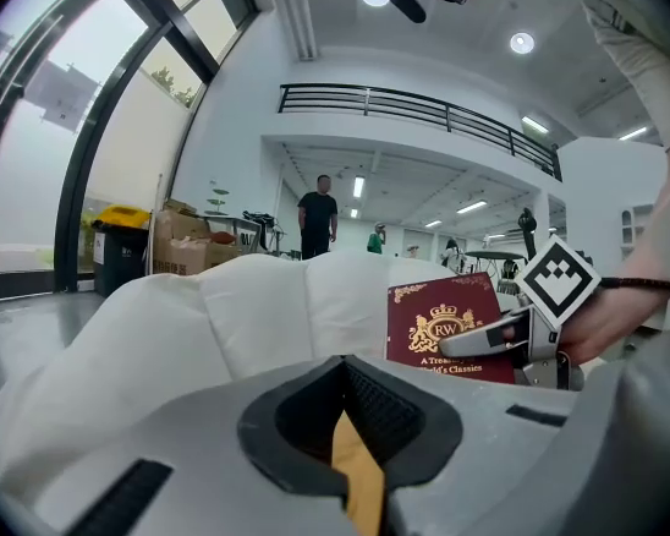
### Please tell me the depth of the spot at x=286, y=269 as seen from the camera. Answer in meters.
~0.42 meters.

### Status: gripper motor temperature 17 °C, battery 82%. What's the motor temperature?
The gripper motor temperature is 17 °C.

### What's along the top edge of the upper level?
A black metal railing.

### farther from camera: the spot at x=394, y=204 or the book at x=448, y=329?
The spot at x=394, y=204.

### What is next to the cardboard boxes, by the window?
A dark bin with a yellow top.

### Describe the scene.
A hand-held gripper with a black-and-white square marker holds a dark red book with gold decoration, beside a puffy white surface. Behind it is a bright, white, high-ceilinged room with an upper level, and a person in dark clothes stands in the background. Tall windows, cardboard boxes and a dark bin with a yellow top are on the left.

